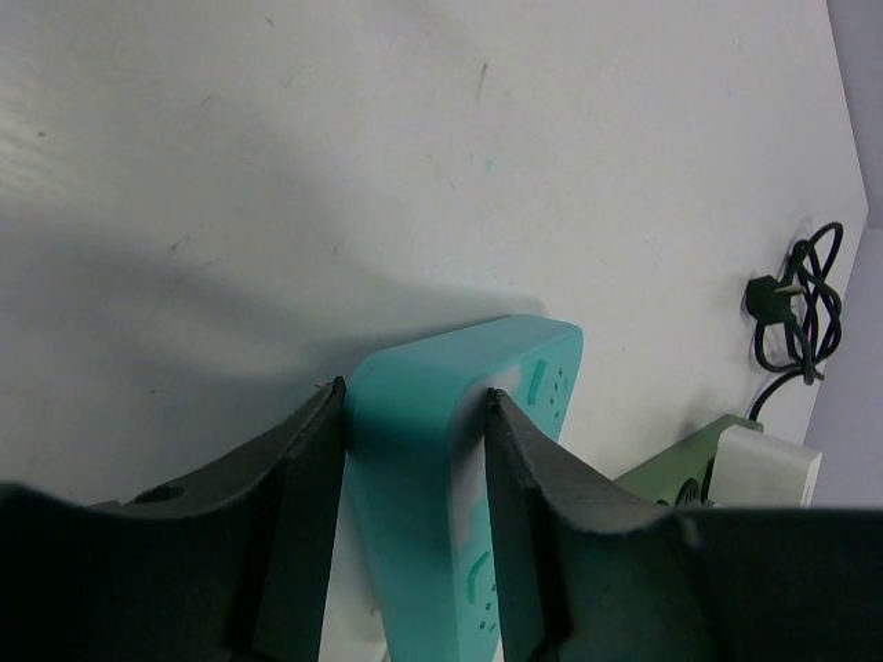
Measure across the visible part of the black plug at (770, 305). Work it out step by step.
Real size ≈ 3.8 cm
Endpoints: (767, 324), (776, 279)
Size in the image = √((776 − 767)² + (324 − 279)²) = 46 px
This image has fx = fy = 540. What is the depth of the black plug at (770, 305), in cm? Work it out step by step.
Depth = focal length × real size / size in the image = 540 × 3.8 / 46 = 44.6 cm
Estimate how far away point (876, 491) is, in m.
0.710
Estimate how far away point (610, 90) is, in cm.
27.2
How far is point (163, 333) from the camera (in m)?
0.148
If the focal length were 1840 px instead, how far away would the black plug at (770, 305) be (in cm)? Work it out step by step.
Depth = focal length × real size / size in the image = 1840 × 3.8 / 46 = 152.0 cm
